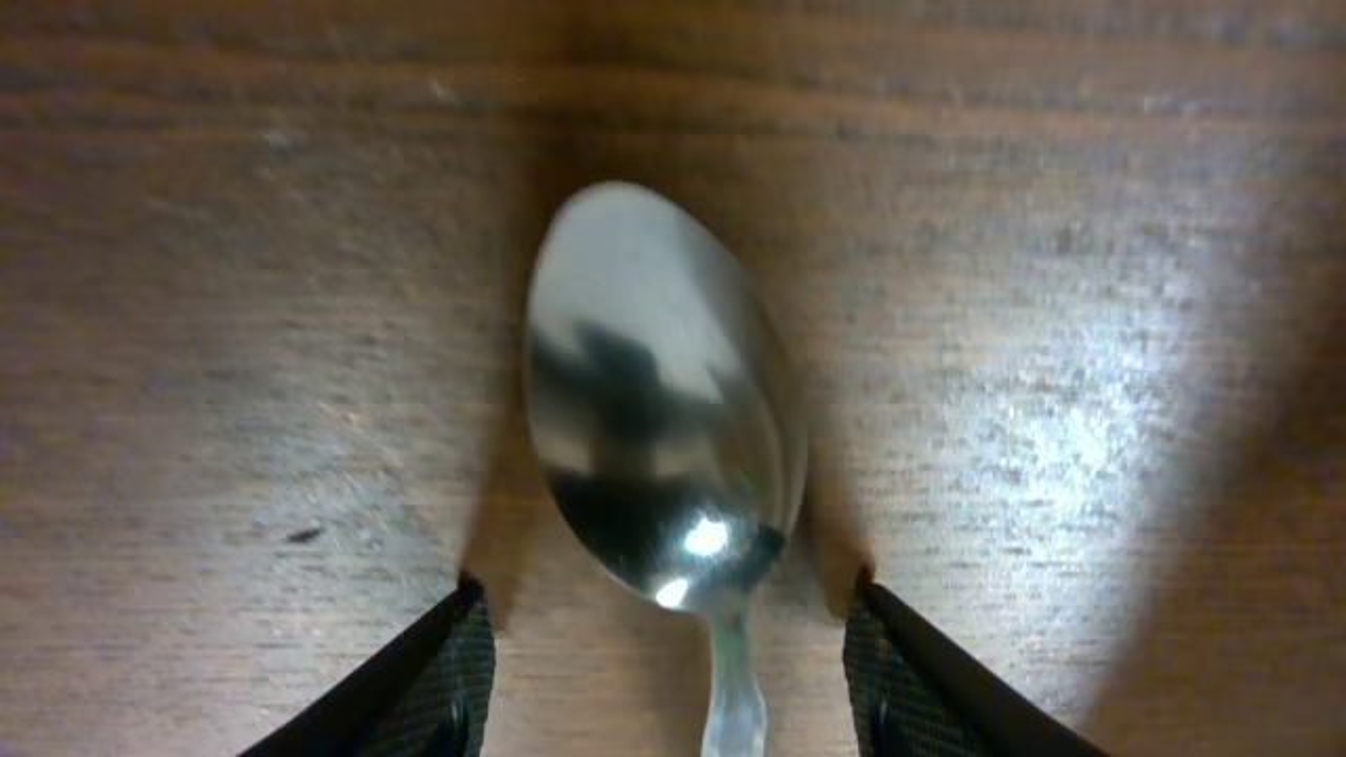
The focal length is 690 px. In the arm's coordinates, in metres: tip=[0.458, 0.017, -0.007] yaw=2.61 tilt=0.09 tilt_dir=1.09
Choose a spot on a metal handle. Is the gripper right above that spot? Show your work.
Metal handle: pixel (737, 722)
Spot straight below the gripper: (668, 612)
Error right in the picture ≈ 0.011 m
Error up in the picture ≈ -0.019 m
Picture right, in the arm's axes = (cos(yaw), sin(yaw)) = (cos(2.61), sin(2.61)) = (-0.862, 0.507)
Picture up, in the arm's axes = (-sin(yaw), cos(yaw)) = (-0.507, -0.862)
Move = error right × picture right + error up × picture up = 0.011 × (-0.862, 0.507) + (-0.019) × (-0.507, -0.862) = (0.000, 0.022) m
Goal = tip + move = (0.458, 0.017) + (0.000, 0.022) = (0.458, 0.039) m
Distance to move = √(0.000² + 0.022²) = 0.022 m
Lined up (within 0.02 m)? 0.022 ≥ 0.02, so no
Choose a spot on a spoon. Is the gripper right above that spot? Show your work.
Spoon: pixel (665, 419)
Spot straight below the gripper: (668, 612)
Error right in the picture ≈ 0.000 m
Error up in the picture ≈ 0.042 m
Picture right, in the arm's axes = (cos(yaw), sin(yaw)) = (cos(2.61), sin(2.61)) = (-0.862, 0.507)
Picture up, in the arm's axes = (-sin(yaw), cos(yaw)) = (-0.507, -0.862)
Move = error right × picture right + error up × picture up = 0.000 × (-0.862, 0.507) + 0.042 × (-0.507, -0.862) = (-0.021, -0.036) m
Goal = tip + move = (0.458, 0.017) + (-0.021, -0.036) = (0.437, -0.019) m
Distance to move = √((-0.021)² + (-0.036)²) = 0.042 m
Lined up (within 0.02 m)? 0.042 ≥ 0.02, so no
